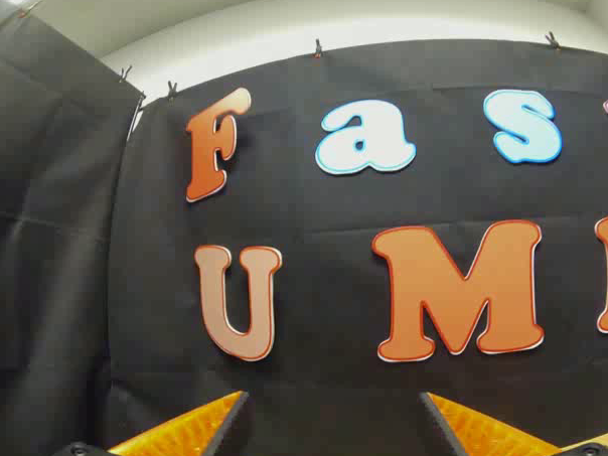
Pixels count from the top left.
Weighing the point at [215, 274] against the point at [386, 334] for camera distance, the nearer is the point at [386, 334].
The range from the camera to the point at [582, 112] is 21.7 in.
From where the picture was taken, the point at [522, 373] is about 20.7 in away.
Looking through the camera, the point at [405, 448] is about 23.1 in away.
